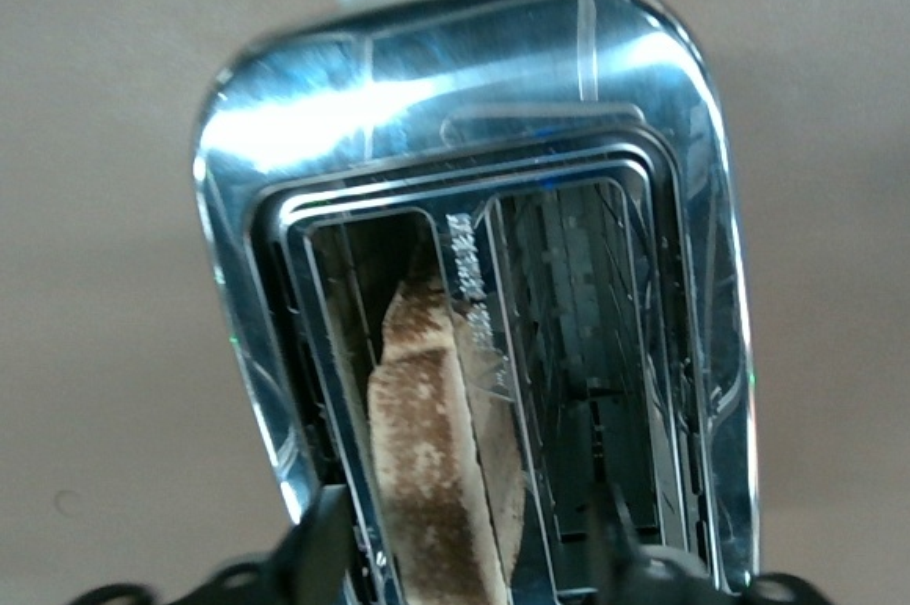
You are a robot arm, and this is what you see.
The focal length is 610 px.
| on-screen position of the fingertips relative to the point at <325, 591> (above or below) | above |
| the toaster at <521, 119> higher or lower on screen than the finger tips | higher |
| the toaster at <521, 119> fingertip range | 105 mm |
